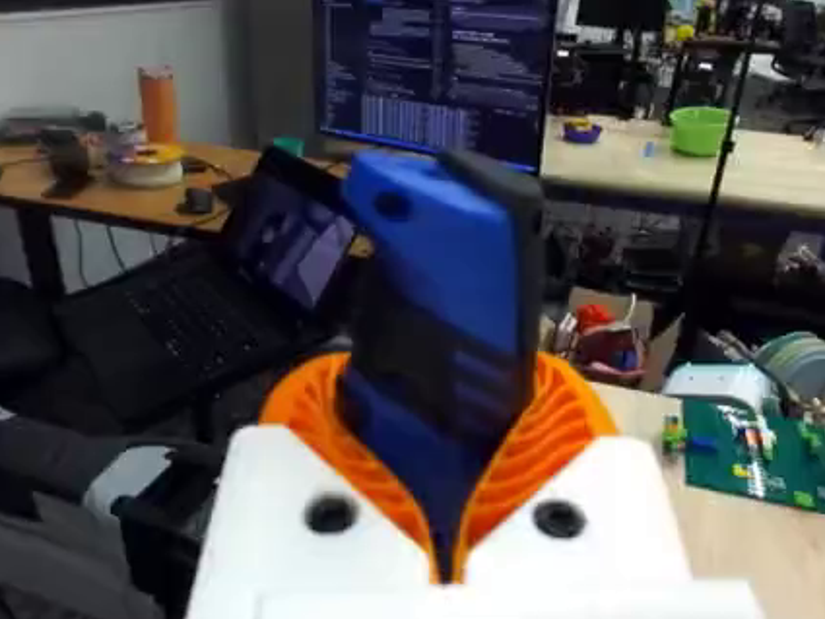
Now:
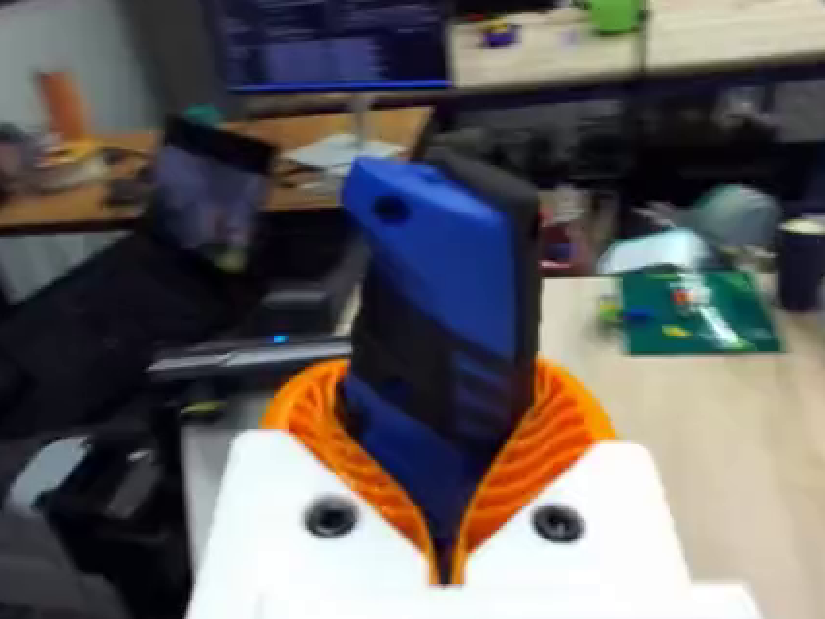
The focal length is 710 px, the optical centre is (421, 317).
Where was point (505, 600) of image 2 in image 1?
on the gripper
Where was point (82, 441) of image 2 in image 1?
[165, 453]
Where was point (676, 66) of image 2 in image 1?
[748, 200]
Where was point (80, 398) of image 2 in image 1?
[127, 399]
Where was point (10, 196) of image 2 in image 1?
[91, 183]
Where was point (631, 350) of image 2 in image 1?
[691, 478]
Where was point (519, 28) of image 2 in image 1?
[600, 130]
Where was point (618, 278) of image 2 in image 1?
[680, 400]
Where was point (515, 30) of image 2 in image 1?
[596, 131]
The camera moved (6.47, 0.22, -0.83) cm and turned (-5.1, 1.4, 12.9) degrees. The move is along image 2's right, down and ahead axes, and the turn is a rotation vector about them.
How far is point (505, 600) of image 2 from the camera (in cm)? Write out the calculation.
In image 1: it moves with the camera, so can't triangulate
Depth ≈ 11.5 cm
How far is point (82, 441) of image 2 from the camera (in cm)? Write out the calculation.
In image 1: (165, 453)
Lens distortion: small
Corrected for the turn = (165, 453) rotated by (5.1, -1.4, -12.9) degrees = (179, 445)
Shift in x = 179 - 82 = 97 px
Pixels from centre = 179 - 421 = -242 px
Depth = (focal length · move right - pixels from centre · move ahead) / shift = (710 · 6.47 - (-242) · (-0.83)) / 97 = (4593.7 - 200.86) / 97 = 4392.84 / 97 = 45.3 cm
